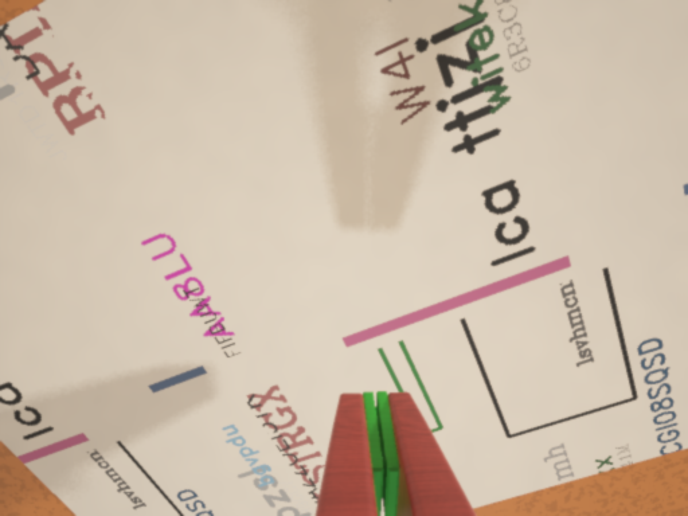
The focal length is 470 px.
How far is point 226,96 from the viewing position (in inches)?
4.78

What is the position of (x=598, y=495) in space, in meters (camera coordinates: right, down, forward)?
(0.098, 0.092, 0.183)

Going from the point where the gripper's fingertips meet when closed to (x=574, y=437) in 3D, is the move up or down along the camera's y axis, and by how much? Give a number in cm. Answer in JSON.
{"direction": "down", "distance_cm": 2.8}

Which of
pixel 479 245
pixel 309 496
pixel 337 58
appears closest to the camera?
pixel 337 58

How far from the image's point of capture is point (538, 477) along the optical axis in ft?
0.59

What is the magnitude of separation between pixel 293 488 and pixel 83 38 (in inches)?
6.42

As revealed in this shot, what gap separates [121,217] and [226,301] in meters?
0.04

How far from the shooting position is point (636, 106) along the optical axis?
122mm

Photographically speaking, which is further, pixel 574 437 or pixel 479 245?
pixel 574 437

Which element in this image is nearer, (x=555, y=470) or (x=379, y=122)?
(x=379, y=122)

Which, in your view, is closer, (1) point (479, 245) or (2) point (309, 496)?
(1) point (479, 245)

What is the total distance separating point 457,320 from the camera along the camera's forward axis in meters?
0.15

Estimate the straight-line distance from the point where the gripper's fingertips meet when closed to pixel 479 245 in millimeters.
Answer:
59

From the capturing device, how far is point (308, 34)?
115mm

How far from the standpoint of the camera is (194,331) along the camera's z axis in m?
0.15

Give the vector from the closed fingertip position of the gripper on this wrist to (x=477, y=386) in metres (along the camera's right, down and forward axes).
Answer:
(0.038, 0.007, 0.050)

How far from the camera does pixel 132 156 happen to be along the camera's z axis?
128mm

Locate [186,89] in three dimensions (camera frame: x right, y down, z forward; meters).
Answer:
(-0.040, -0.043, 0.121)

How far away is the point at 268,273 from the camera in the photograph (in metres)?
0.14

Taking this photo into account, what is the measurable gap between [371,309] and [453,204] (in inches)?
1.61

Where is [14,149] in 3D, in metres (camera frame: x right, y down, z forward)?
(-0.089, -0.029, 0.127)

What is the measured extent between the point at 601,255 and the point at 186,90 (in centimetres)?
12.5

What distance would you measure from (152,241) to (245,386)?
0.191 feet

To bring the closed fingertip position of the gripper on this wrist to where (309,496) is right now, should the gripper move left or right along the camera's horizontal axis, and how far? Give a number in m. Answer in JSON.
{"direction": "left", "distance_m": 0.020}

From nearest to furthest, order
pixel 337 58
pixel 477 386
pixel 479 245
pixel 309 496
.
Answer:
pixel 337 58
pixel 479 245
pixel 477 386
pixel 309 496

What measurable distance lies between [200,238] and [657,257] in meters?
0.13

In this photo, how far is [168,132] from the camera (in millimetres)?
125
